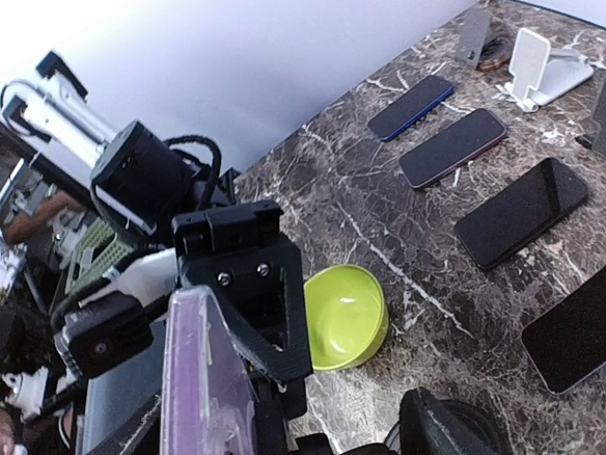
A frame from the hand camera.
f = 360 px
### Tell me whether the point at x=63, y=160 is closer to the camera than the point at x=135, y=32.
no

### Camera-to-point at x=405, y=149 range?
491 millimetres

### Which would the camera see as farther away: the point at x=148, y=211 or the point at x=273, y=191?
the point at x=273, y=191

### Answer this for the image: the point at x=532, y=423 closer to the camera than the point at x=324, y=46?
yes

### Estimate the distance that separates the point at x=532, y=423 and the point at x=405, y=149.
386 millimetres

